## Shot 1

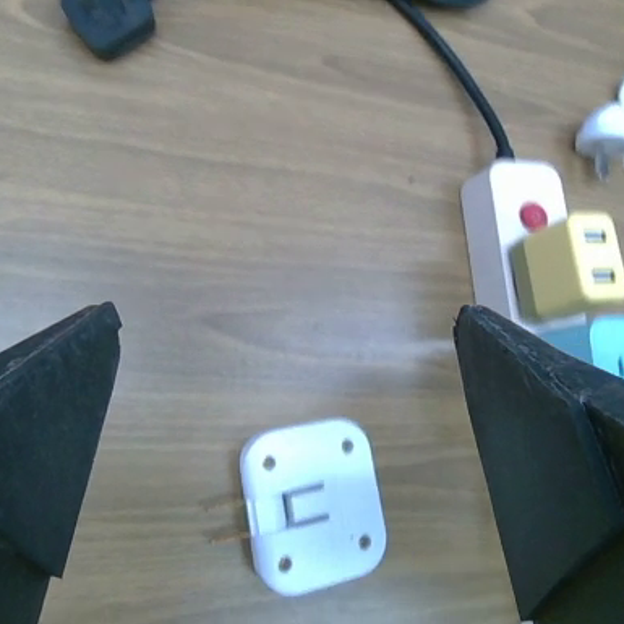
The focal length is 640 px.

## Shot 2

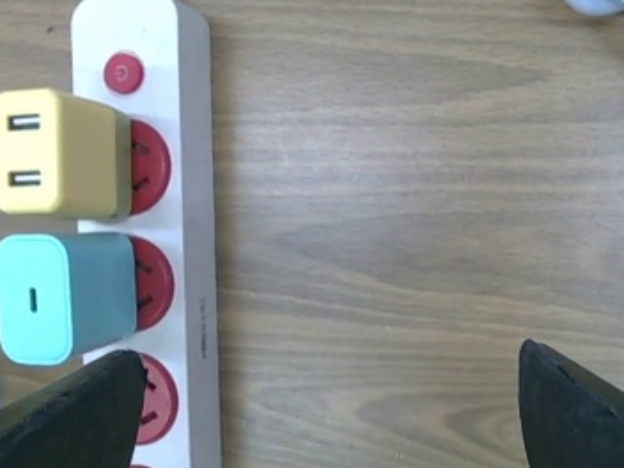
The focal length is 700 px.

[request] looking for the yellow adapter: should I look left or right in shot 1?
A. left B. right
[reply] B
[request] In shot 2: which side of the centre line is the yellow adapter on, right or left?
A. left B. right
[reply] A
